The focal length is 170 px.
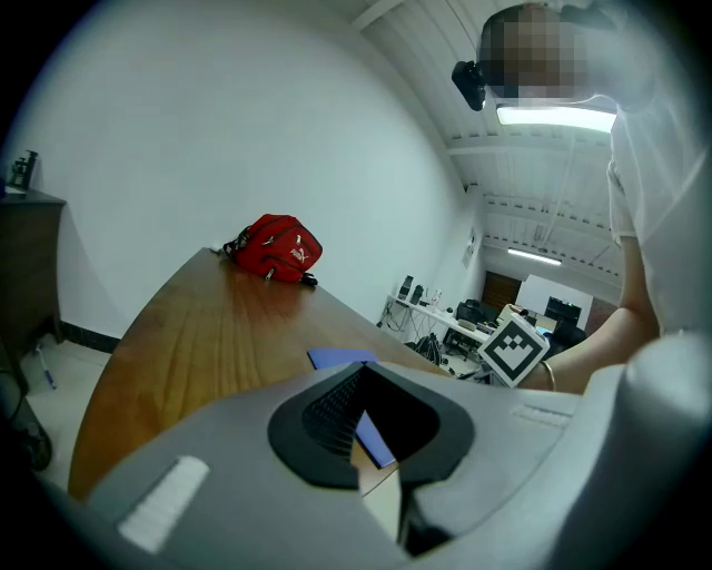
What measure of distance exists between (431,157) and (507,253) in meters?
4.07

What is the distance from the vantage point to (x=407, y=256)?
172.3 centimetres

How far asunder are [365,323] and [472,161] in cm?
277.8

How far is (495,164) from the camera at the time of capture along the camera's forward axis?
163.9 cm

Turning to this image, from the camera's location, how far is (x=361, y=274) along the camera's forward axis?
136.0 cm

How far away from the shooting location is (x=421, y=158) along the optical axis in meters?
1.40

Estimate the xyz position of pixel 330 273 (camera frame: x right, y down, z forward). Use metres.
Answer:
(-0.199, -0.076, 1.164)

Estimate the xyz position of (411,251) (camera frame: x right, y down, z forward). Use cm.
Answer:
(55.2, -35.4, 173.3)

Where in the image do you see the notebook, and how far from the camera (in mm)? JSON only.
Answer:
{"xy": [338, 357], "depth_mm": 300}

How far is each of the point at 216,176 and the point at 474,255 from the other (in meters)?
3.63

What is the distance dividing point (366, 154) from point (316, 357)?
1.30 metres

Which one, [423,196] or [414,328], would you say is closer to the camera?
[423,196]

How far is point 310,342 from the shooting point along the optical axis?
0.32 meters

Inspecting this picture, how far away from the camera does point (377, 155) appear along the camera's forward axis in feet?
3.54

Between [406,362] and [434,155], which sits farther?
[434,155]

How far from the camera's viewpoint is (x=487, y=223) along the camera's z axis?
322.4 cm

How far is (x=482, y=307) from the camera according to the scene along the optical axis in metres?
2.91

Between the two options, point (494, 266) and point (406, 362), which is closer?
point (406, 362)
